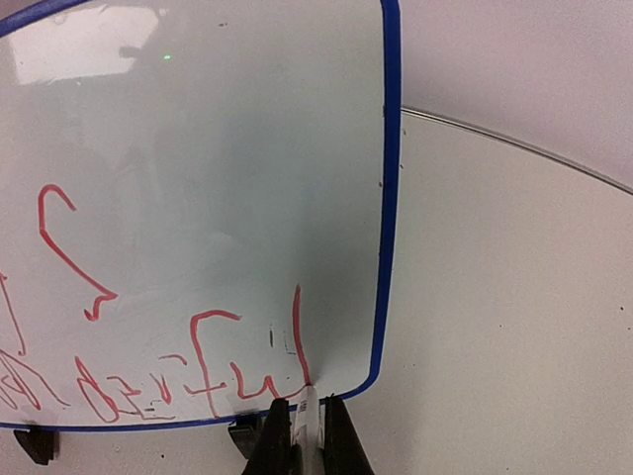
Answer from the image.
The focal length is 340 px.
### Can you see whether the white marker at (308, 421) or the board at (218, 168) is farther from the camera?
The board is deeper.

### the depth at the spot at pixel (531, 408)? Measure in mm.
It's 188 millimetres away.

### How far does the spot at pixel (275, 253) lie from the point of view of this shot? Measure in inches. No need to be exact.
It's 5 inches away.

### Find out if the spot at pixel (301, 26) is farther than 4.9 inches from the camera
No

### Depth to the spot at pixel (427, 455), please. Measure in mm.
Roughly 176 millimetres from the viewpoint.

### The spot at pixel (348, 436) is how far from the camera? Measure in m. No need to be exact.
Its depth is about 0.07 metres.

